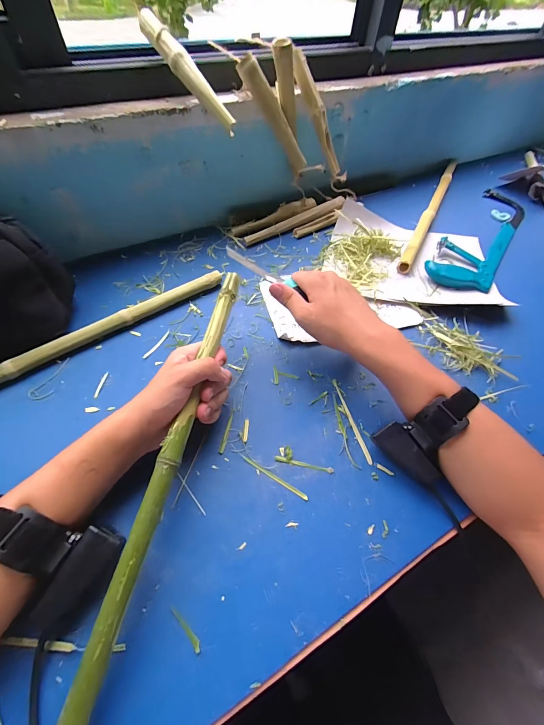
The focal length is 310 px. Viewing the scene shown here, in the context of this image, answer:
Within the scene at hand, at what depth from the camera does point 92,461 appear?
26.6 cm

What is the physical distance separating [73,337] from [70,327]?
2.1 cm

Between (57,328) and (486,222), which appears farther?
(486,222)

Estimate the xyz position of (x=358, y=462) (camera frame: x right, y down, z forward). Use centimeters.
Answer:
(9.7, 11.2, 34.3)

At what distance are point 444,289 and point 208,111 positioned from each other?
1.508 ft

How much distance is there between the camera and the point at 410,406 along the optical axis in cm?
31.9

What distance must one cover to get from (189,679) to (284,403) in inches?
10.03

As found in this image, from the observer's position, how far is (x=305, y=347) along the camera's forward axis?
0.432 m

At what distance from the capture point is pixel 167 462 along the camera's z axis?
0.906ft

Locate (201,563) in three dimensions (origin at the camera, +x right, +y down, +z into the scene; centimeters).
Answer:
(-6.4, 18.4, 28.1)

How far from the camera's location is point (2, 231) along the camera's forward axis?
350mm

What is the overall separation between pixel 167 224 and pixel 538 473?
2.077 ft

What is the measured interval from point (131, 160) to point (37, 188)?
134 millimetres

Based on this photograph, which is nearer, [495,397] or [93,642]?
[93,642]

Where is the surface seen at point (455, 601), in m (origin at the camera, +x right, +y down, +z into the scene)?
(0.484, 0.630, 0.806)

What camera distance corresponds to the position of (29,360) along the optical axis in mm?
381

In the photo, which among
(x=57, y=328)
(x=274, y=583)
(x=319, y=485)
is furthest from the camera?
(x=57, y=328)

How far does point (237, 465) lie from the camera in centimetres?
33.3

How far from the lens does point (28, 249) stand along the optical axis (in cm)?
37.1

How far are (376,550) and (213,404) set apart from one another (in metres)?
0.214

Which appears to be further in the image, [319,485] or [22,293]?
[22,293]

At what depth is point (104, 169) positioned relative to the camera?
450mm

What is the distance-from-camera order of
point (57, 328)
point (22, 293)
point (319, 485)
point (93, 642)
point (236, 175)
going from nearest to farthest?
point (93, 642), point (319, 485), point (22, 293), point (57, 328), point (236, 175)
